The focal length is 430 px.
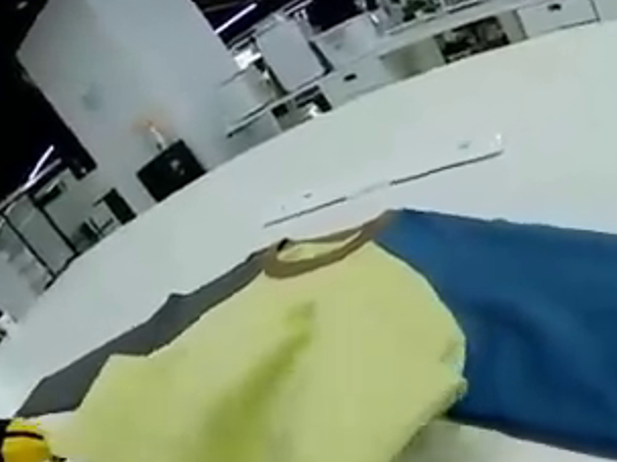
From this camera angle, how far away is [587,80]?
42.9 cm

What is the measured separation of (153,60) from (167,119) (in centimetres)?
45.7

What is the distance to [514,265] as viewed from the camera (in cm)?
22.5

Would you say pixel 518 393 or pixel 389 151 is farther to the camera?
pixel 389 151

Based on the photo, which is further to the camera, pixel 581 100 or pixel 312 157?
pixel 312 157

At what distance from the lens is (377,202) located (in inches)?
16.32

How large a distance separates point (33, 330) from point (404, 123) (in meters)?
1.053

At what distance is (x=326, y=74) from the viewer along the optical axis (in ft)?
7.782

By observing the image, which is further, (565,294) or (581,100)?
(581,100)

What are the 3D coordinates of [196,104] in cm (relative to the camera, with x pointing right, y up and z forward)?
(-75.6, 90.9, 285.3)

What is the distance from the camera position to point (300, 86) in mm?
2447

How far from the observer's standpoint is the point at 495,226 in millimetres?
266

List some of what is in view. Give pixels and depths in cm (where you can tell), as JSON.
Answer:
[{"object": "thin white strip", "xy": [387, 184], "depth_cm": 43.9}, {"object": "garment", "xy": [286, 387]}]

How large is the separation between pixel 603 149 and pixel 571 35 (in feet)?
1.903

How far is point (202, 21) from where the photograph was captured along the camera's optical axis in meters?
3.158

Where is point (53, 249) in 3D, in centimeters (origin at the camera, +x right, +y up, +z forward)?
(-368.9, -9.9, 550.2)

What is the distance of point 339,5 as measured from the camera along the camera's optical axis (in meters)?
3.720

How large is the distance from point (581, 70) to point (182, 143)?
259.2cm
